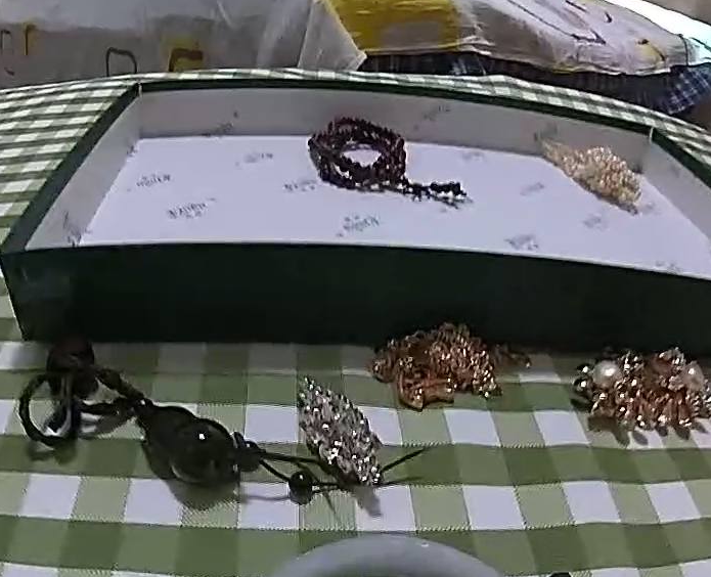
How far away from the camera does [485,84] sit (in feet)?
2.006

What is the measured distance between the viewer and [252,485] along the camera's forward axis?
0.151 metres

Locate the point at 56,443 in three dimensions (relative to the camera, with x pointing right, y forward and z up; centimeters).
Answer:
(-8.2, 15.4, -3.9)

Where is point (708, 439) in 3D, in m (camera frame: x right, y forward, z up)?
(0.119, 0.183, -0.045)

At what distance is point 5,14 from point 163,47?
0.722m

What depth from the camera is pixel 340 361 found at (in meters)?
0.197

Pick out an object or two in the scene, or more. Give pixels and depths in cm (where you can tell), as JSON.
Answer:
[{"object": "green jewelry tray", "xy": [423, 308], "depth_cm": 19.9}, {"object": "silver brooch", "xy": [341, 441], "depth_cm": 15.9}, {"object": "dark bead bracelet", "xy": [376, 160]}, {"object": "black cord pendant", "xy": [157, 431]}]

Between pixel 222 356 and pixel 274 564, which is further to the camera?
pixel 222 356

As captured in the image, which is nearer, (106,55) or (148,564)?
(148,564)

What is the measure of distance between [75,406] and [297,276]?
0.247 feet

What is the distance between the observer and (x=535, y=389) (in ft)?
0.638

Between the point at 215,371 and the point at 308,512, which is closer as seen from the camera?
the point at 308,512

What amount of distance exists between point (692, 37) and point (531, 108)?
62.39 inches

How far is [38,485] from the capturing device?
14.3 cm

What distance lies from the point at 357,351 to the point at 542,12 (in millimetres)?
1095

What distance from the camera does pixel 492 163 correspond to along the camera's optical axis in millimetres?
364

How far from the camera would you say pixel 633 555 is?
0.463ft

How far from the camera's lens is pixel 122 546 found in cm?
13.1
